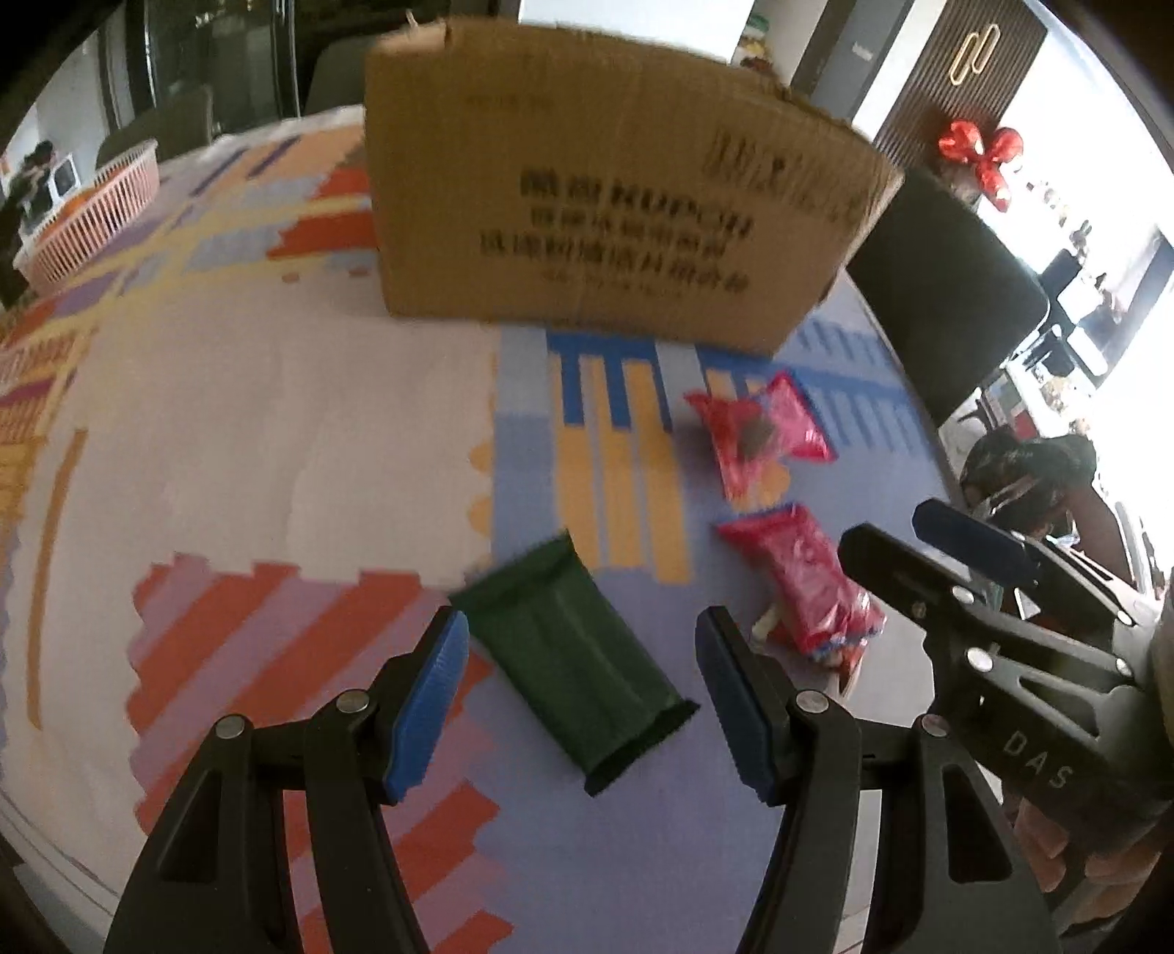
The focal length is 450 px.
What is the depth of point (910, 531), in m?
0.224
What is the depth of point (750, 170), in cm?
13.7
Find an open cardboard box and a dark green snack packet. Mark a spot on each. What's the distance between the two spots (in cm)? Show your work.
Open cardboard box: at (610, 199), depth ≈ 15.7 cm
Dark green snack packet: at (580, 665), depth ≈ 15.4 cm
Offset in the image plane ≈ 18.4 cm
Depth offset = 15.7 - 15.4 = 0.3 cm
Total distance = √(offset in the image plane² + depth offset²) = √(18.4² + 0.3²) = 18.4 cm
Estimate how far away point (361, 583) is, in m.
0.161
